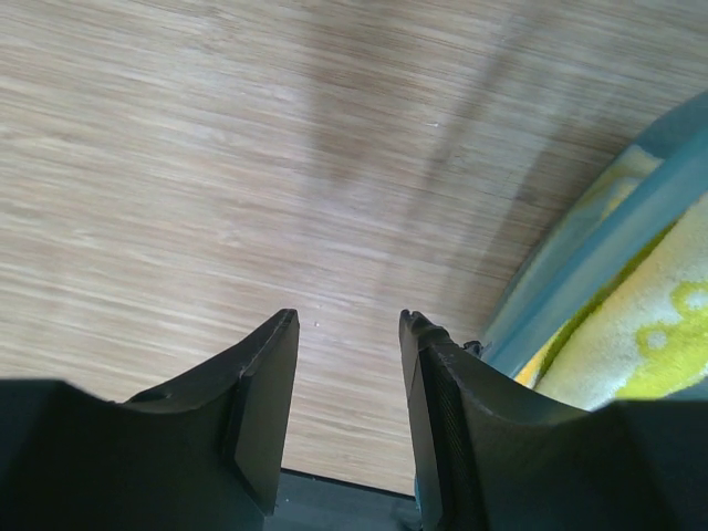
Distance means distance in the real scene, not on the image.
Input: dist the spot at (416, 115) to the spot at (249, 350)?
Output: 11.5 cm.
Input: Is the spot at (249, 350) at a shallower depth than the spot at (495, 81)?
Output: Yes.
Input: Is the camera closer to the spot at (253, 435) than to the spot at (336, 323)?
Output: Yes.
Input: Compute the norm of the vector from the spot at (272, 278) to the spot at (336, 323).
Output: 4.3 cm.
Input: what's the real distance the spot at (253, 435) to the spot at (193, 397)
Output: 2.1 cm.
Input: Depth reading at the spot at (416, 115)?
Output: 17.0 cm.
